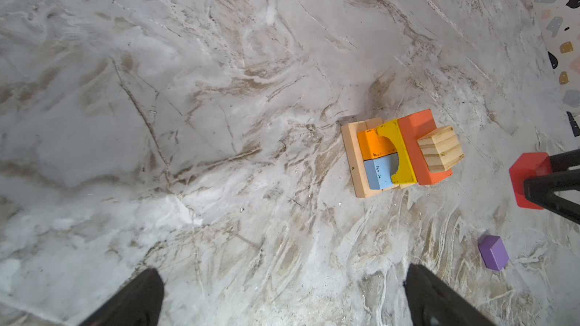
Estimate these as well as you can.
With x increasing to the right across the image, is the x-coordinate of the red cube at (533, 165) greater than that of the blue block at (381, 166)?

yes

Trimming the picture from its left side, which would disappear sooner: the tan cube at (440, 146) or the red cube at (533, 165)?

the tan cube

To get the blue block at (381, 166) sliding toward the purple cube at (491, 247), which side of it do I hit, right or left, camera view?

left

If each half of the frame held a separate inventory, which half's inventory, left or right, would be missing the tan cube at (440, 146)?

left

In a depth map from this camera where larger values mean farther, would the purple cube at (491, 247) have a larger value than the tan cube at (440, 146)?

yes

